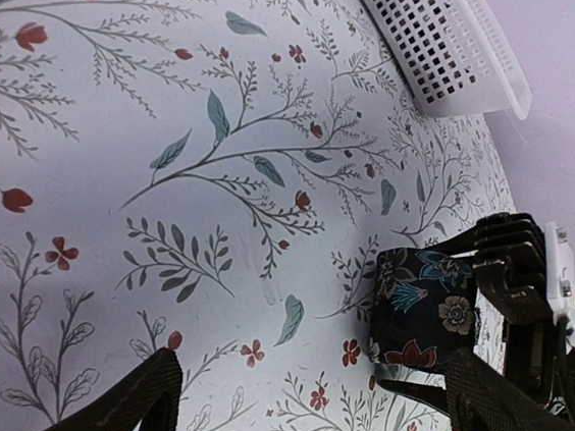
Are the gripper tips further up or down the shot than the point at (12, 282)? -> Down.
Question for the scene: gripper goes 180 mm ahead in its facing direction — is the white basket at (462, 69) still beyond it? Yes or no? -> Yes.
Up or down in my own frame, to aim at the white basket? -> up
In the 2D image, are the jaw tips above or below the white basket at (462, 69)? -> Below.
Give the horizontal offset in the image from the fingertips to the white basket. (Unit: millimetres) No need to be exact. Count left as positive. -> -138
